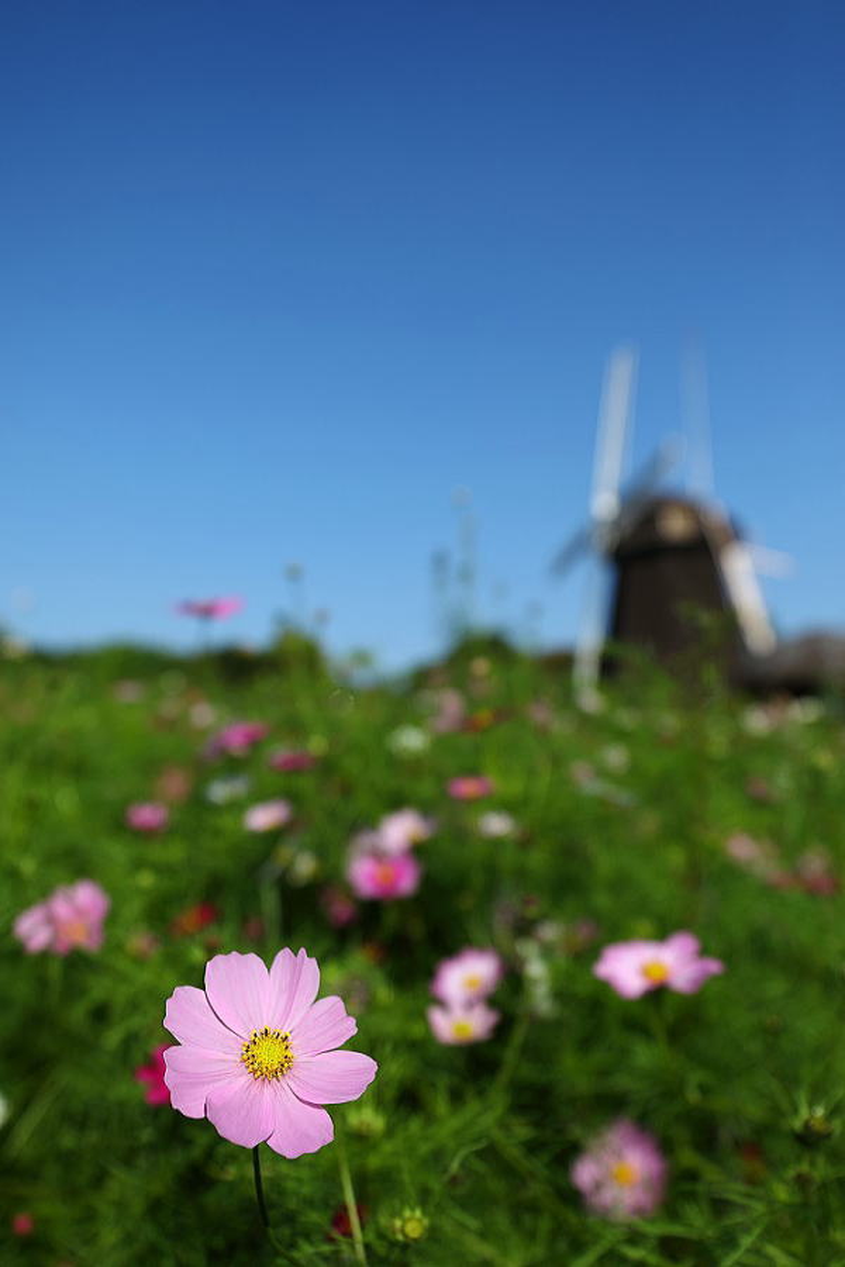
From the lens, the spot at pixel 276,996 is about 53 centimeters away.
The magenta flower near 264,1053 is at a depth of 52 centimeters.
The flower stem near 259,1188 and the pink petal near 331,1077 sit about 4 centimeters from each other.
The distance between the lens and the pink petal near 331,1077 is 52 centimeters.
distance from the magenta flower near 264,1053 to the spot at pixel 224,1022 is roughly 2 centimeters
